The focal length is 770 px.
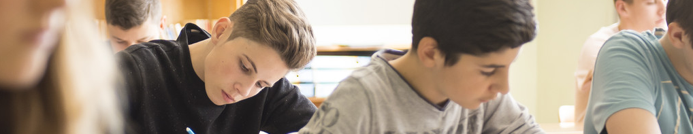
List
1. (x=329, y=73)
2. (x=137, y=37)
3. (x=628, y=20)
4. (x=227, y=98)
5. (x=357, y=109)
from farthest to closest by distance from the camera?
(x=329, y=73) > (x=628, y=20) > (x=137, y=37) > (x=227, y=98) > (x=357, y=109)

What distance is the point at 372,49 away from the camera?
450cm

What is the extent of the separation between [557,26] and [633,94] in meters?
4.00

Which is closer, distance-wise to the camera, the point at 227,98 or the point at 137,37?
the point at 227,98

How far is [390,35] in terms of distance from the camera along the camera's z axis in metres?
4.76

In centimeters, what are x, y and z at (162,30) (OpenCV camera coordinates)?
(-74, -15, 307)

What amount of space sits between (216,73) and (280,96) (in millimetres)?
264

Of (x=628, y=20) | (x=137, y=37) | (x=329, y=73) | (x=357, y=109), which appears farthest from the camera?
(x=329, y=73)

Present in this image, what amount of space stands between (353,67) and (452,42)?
325cm

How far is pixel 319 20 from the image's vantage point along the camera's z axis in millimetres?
4733

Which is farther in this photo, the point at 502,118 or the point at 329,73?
the point at 329,73

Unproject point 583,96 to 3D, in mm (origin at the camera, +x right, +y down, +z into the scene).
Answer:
(965, 123, 3185)

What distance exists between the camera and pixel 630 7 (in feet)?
10.9

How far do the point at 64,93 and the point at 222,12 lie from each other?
3.83 m

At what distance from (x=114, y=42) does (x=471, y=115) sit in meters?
1.88

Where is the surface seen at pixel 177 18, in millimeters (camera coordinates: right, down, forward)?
(-983, -281, 4443)

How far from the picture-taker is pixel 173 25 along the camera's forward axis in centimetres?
433

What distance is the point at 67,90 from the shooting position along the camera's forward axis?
612 millimetres

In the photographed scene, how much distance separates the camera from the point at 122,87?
176cm

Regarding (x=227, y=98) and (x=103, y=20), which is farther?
(x=103, y=20)

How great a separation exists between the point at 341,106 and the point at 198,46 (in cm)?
101

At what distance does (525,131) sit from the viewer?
116cm

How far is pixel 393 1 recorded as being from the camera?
4.85 metres
